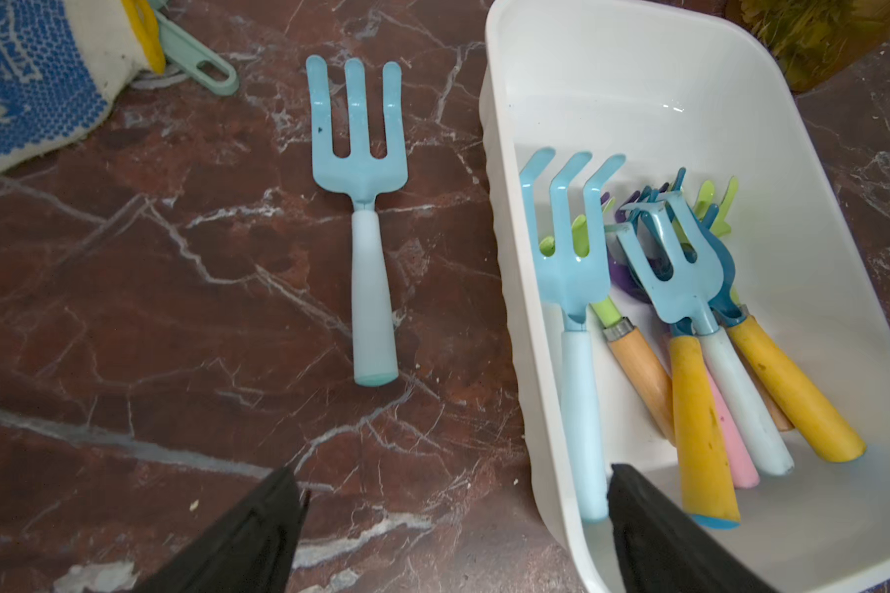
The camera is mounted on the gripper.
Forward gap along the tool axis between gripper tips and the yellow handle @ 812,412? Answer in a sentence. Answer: The approach-axis offset between the TCP and the yellow handle @ 812,412 is 0.100 m.
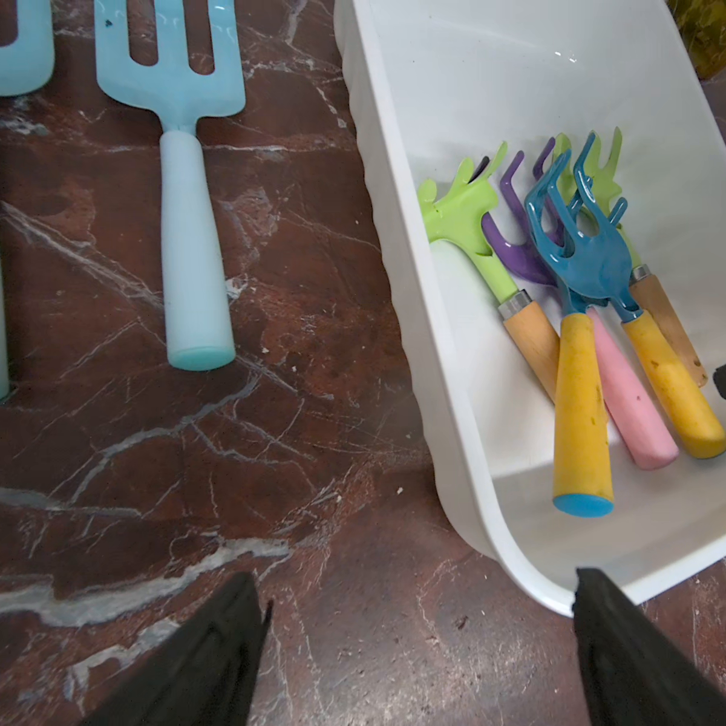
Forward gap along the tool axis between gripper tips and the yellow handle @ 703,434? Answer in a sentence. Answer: The approach-axis offset between the TCP and the yellow handle @ 703,434 is 0.152 m.
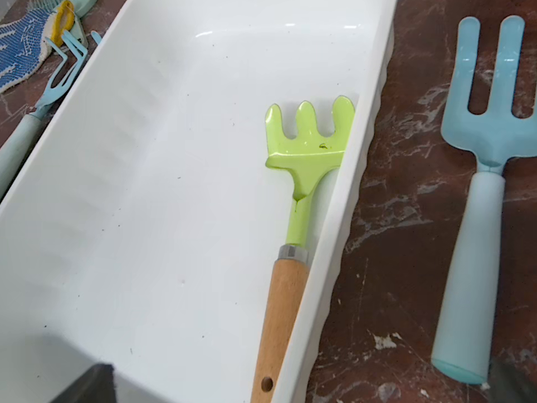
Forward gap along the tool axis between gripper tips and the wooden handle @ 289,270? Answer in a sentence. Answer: The approach-axis offset between the TCP and the wooden handle @ 289,270 is 0.113 m.
